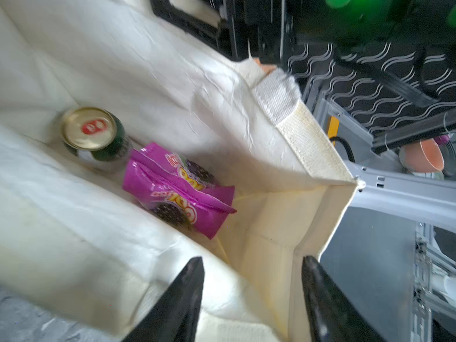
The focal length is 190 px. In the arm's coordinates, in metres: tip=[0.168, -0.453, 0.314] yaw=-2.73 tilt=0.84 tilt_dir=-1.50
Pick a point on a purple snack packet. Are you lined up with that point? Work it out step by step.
Purple snack packet: at (177, 187)
Spot straight below the gripper: (194, 237)
Gap right in the picture ≈ -0.040 m
Gap up in the picture ≈ 0.060 m
Picture right, in the arm's axes = (cos(yaw), sin(yaw)) = (cos(-2.73), sin(-2.73)) = (-0.916, -0.400)
Picture up, in the arm's axes = (-sin(yaw), cos(yaw)) = (0.400, -0.916)
Move = gap right × picture right + gap up × picture up = -0.040 × (-0.916, -0.400) + 0.060 × (0.400, -0.916) = (0.061, -0.039) m
Target = tip + move = (0.168, -0.453) + (0.061, -0.039) = (0.229, -0.492) m
Length of the move = √(0.061² + (-0.039)²) = 0.072 m
Lined up (within 0.02 m)? 0.072 ≥ 0.02, so no
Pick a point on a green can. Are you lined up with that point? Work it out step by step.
Green can: at (92, 136)
Spot straight below the gripper: (194, 237)
Gap right in the picture ≈ -0.143 m
Gap up in the picture ≈ 0.118 m
Picture right, in the arm's axes = (cos(yaw), sin(yaw)) = (cos(-2.73), sin(-2.73)) = (-0.916, -0.400)
Picture up, in the arm's axes = (-sin(yaw), cos(yaw)) = (0.400, -0.916)
Move = gap right × picture right + gap up × picture up = -0.143 × (-0.916, -0.400) + 0.118 × (0.400, -0.916) = (0.178, -0.051) m
Target = tip + move = (0.168, -0.453) + (0.178, -0.051) = (0.346, -0.504) m
Length of the move = √(0.178² + (-0.051)²) = 0.185 m
Lined up (within 0.02 m)? 0.185 ≥ 0.02, so no
